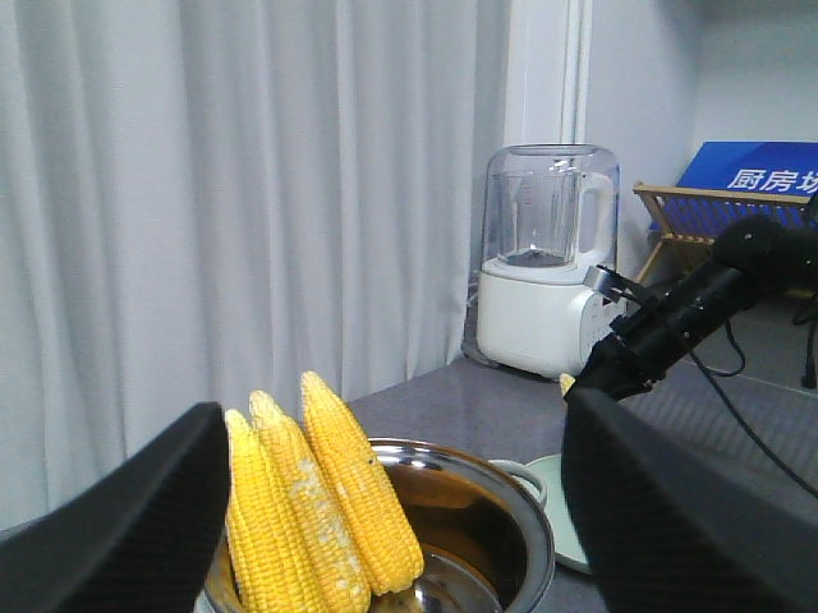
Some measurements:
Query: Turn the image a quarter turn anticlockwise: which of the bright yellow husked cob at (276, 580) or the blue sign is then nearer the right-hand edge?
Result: the bright yellow husked cob
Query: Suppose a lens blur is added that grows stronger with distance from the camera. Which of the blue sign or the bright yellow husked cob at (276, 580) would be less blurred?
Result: the bright yellow husked cob
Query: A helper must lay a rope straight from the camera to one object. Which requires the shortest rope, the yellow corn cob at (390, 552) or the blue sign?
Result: the yellow corn cob
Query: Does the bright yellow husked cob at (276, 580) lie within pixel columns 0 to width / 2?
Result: yes
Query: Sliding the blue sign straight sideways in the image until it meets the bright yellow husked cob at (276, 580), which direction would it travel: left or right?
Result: left
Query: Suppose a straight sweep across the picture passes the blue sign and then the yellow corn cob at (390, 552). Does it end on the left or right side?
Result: left
